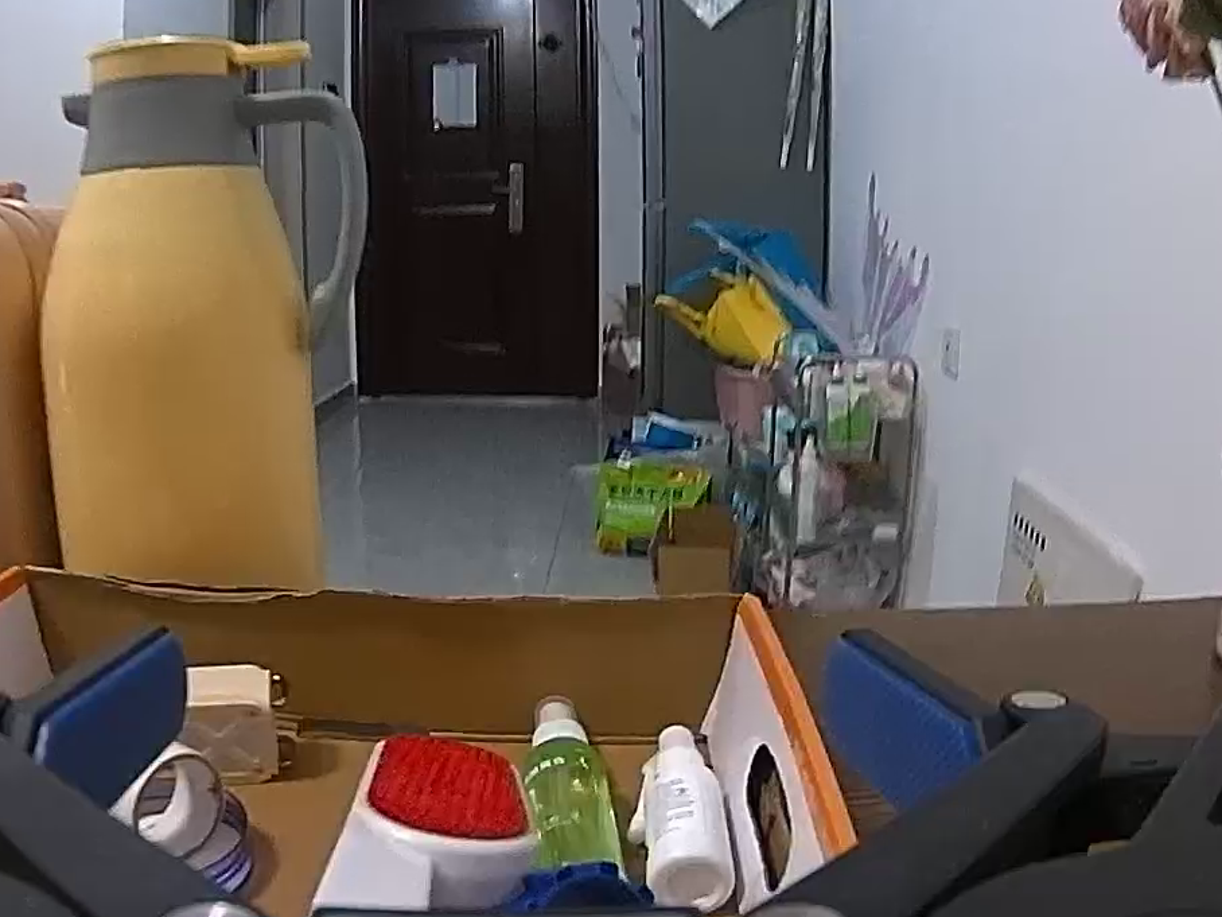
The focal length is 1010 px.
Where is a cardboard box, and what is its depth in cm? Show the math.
Location: (696, 544)
Edges: (652, 550), (735, 550)
Size in pixels = 735 - 652 = 83 px
Real size ~ 17.9 cm
Depth = focal length * real size / size in pixels = 1010 * 17.9 / 83 = 217.8 cm
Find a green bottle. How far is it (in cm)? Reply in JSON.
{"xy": [561, 781], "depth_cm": 32.7}
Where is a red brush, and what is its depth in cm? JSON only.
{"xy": [442, 787], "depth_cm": 28.3}
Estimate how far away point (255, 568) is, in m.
0.468
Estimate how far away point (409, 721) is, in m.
0.414
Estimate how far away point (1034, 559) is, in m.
1.239
